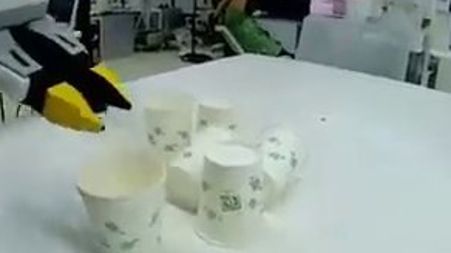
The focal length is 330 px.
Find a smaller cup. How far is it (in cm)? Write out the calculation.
Position in the image: (281, 150)
Edge pixels: (279, 129), (286, 193)
Apparent size = √((286 − 279)² + (193 − 129)²) = 64 px
True size ≈ 7.7 cm
Depth = focal length × true size / apparent size = 330 × 7.7 / 64 = 39.7 cm
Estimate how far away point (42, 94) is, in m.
0.220
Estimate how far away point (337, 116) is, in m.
0.675
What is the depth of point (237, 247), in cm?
29.7
